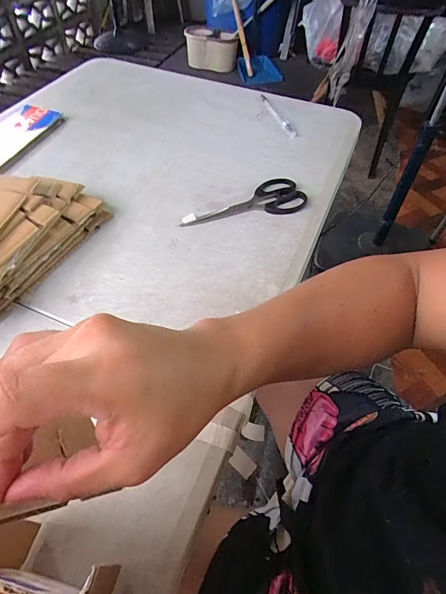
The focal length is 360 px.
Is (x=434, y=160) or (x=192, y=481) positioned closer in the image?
(x=192, y=481)

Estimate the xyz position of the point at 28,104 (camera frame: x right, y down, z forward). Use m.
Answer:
(-0.351, -0.348, 0.654)

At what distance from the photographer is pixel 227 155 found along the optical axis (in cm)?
58.7

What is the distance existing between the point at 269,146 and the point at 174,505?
54.7cm

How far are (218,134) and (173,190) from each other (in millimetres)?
175

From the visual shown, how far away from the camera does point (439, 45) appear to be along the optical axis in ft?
4.883

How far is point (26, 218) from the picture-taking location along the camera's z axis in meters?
0.422

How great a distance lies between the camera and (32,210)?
0.430m

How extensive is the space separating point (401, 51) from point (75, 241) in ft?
5.562

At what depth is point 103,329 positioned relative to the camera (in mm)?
165

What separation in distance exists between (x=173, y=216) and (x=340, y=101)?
1.687m

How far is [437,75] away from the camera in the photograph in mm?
2282

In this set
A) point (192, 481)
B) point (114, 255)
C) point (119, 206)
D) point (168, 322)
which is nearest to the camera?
point (192, 481)

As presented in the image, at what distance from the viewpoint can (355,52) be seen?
1515 millimetres

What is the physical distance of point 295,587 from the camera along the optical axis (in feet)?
1.295

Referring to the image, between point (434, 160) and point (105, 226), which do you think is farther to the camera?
point (434, 160)

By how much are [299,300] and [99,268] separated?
27.2 cm

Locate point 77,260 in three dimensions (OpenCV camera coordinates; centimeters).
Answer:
(-18.1, -4.6, 45.2)

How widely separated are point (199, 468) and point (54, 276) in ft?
0.919

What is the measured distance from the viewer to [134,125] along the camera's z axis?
2.137 ft

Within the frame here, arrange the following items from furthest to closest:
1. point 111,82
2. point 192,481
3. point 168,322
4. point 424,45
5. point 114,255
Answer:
point 424,45
point 111,82
point 114,255
point 168,322
point 192,481

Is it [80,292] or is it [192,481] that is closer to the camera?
[192,481]

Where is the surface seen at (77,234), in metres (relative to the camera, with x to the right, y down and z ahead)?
(-0.184, -0.078, 0.457)
